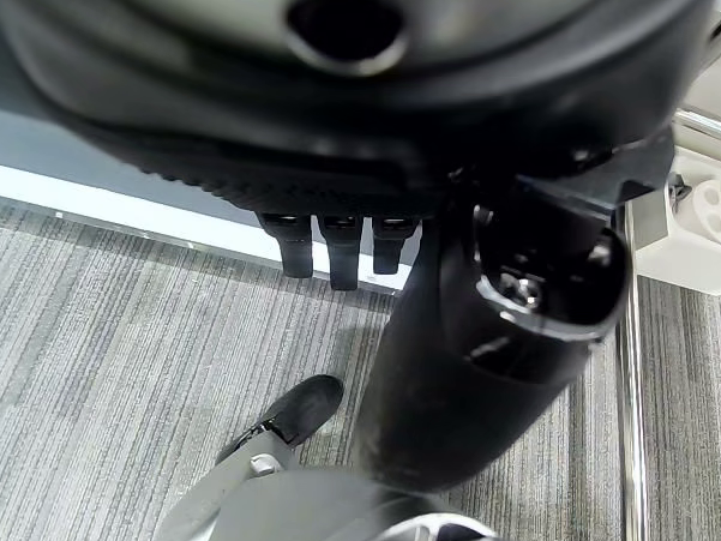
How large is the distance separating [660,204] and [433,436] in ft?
2.35

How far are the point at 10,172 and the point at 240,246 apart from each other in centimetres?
25.4

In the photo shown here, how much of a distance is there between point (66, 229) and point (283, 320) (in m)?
0.34

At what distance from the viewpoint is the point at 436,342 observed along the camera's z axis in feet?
0.24

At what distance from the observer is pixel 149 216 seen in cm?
44.0

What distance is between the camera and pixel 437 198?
0.07 meters

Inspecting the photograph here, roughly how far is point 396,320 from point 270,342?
0.50m

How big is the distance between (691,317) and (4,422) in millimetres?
1107

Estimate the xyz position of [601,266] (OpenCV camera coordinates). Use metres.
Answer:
(0.045, -0.001, 0.065)

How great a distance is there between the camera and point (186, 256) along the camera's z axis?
57.6 centimetres

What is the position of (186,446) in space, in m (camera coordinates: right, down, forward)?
(-0.234, 0.238, 0.497)

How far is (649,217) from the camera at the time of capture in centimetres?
60.6

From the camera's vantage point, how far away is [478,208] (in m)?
0.06

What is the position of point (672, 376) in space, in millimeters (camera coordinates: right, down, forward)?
(558, 189, 614)

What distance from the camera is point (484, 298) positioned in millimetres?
62

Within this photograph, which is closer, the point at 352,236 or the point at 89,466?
the point at 352,236

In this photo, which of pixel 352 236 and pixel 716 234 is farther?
pixel 716 234

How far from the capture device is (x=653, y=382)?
60.5cm

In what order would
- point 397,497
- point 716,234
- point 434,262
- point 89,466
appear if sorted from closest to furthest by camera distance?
1. point 434,262
2. point 397,497
3. point 89,466
4. point 716,234

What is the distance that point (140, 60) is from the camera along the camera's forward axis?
2.65 inches

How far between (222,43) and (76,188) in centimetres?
49.2

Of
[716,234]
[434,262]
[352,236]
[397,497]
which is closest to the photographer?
[434,262]

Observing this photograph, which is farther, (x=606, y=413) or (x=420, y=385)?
(x=606, y=413)
